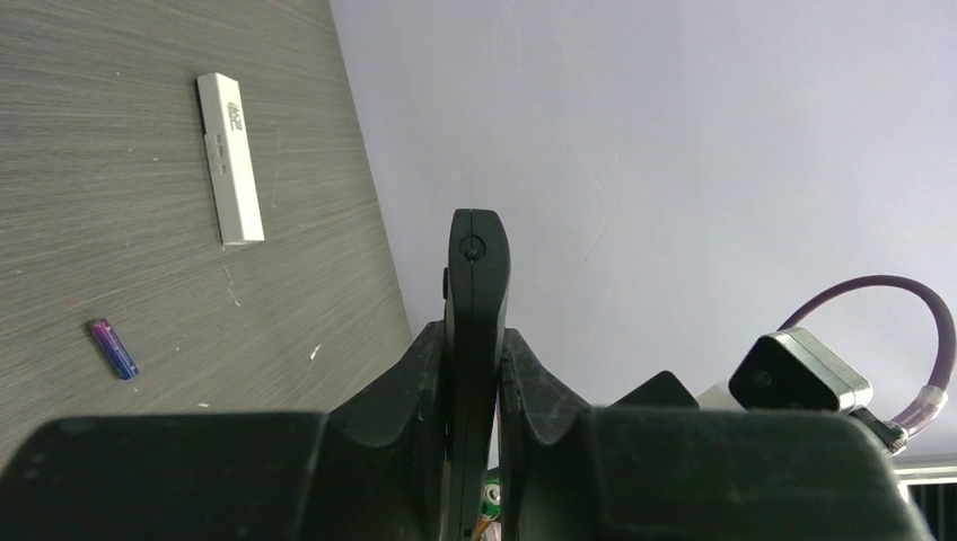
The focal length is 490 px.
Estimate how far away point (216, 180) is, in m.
0.434
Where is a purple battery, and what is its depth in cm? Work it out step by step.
Position in the image: (113, 347)
Endpoints: (95, 320), (131, 376)
Span in pixels = sqrt((131 - 95)**2 + (376 - 320)**2) = 67 px
True span ~ 4.4 cm
Depth = focal length * true span / span in pixels = 490 * 4.4 / 67 = 32.2 cm
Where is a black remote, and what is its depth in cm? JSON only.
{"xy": [476, 259], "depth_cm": 10.7}
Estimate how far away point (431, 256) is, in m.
0.832
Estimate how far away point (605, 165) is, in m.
0.756
